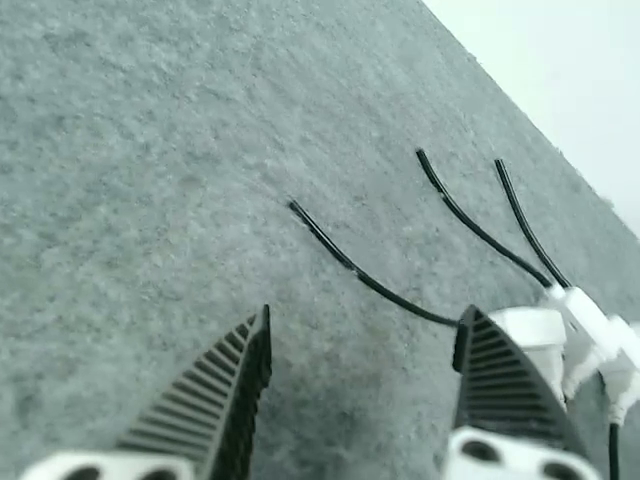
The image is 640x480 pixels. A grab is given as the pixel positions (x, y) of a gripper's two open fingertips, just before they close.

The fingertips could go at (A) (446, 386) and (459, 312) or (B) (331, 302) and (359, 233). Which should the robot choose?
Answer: B

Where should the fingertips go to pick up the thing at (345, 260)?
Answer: [[366, 310], [380, 269]]

